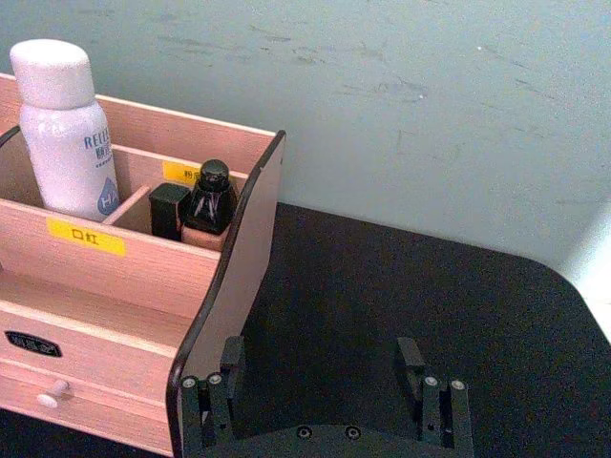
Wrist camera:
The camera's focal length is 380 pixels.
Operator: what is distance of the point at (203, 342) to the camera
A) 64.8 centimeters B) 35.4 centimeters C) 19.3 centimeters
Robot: C
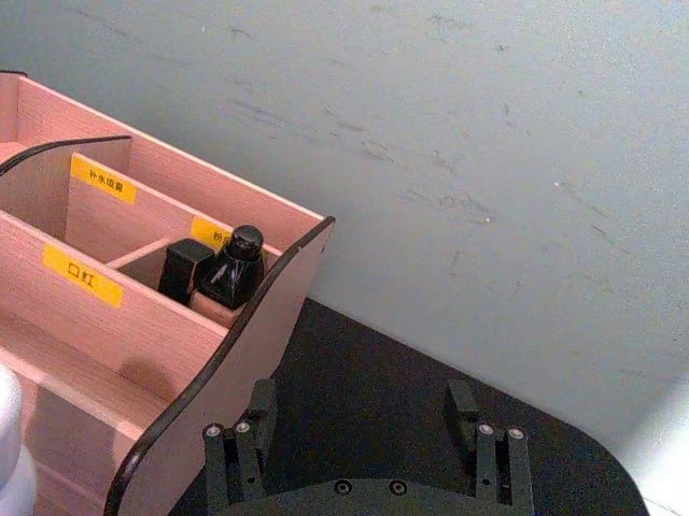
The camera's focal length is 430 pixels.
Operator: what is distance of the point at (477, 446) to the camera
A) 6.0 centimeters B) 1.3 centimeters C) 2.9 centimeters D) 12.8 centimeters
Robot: D
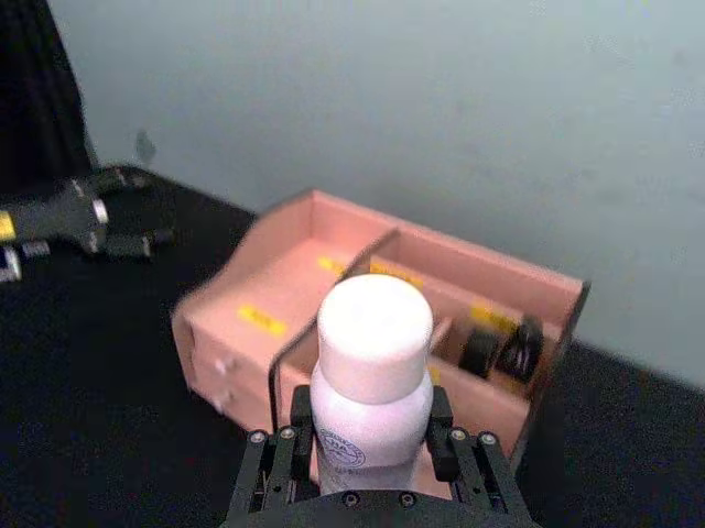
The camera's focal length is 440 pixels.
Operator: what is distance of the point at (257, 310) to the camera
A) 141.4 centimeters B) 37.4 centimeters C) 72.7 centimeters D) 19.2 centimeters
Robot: B
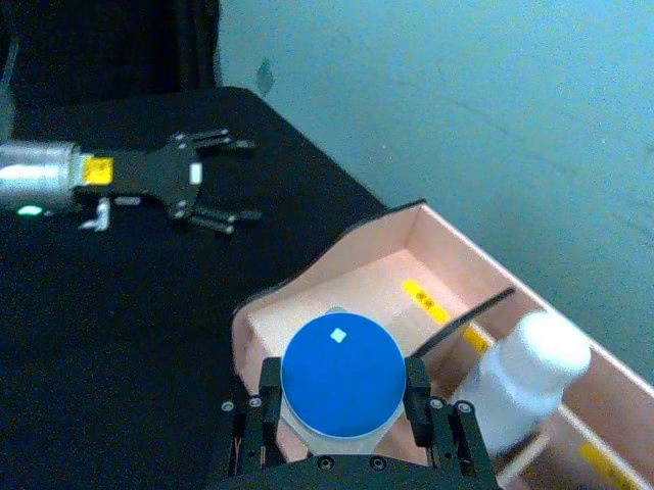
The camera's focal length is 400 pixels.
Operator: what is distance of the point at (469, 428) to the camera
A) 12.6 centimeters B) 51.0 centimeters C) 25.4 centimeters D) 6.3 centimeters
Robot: A
